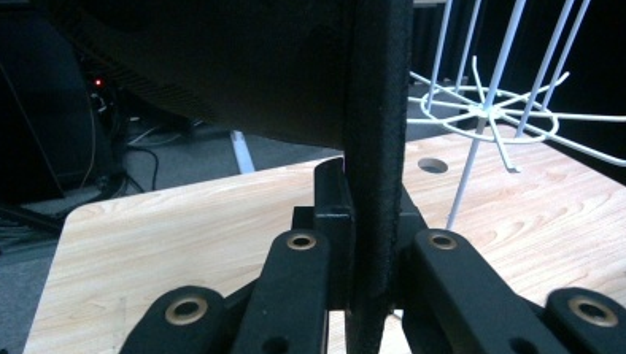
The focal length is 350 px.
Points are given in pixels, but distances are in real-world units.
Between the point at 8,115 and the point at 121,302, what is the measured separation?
118.7 cm

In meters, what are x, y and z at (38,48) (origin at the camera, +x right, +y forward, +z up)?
(-0.881, 1.117, 0.414)

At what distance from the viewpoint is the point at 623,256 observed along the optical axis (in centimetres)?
41.2

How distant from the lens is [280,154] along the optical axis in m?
1.758

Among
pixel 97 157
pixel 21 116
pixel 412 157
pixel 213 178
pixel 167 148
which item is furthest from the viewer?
pixel 167 148

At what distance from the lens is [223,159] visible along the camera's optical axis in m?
1.737

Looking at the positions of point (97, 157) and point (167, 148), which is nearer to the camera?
point (97, 157)

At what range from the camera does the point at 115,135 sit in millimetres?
1580

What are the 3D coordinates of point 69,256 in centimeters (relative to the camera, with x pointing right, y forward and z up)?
(-28.9, 41.1, -9.4)

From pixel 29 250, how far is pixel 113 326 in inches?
47.00

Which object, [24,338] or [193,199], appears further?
[24,338]

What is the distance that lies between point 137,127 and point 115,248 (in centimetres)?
180.0

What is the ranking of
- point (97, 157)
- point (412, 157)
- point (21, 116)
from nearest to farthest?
point (412, 157), point (21, 116), point (97, 157)

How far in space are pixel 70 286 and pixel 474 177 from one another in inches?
22.11

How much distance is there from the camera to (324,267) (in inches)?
2.63

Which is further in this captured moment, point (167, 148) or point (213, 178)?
point (167, 148)

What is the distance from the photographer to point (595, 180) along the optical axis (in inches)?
21.32

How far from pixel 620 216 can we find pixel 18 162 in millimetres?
1672

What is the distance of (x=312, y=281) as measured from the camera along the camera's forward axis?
2.46 inches

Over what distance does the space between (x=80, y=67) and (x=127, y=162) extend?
1.995ft

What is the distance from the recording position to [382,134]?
0.218ft

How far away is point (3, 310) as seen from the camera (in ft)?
3.381

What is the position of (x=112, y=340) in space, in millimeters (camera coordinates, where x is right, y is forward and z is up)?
(-188, 325, -154)
